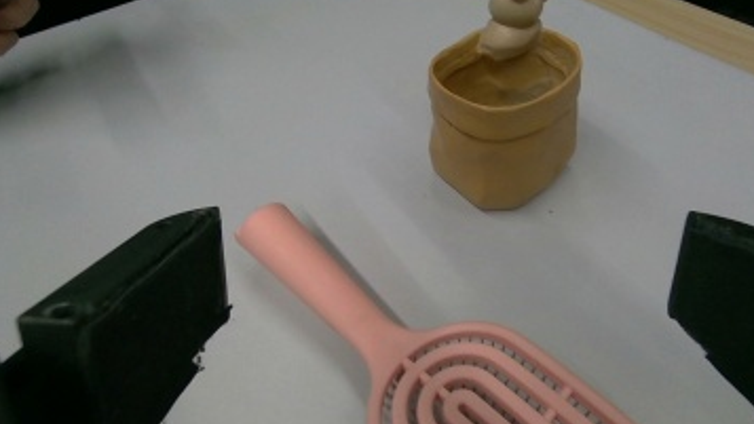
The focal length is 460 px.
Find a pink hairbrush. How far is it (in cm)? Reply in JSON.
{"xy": [467, 384], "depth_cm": 17.9}
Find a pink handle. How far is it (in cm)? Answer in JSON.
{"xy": [277, 241], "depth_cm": 22.4}
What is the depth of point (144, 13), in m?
0.452
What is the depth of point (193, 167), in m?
0.308
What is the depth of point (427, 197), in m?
0.274
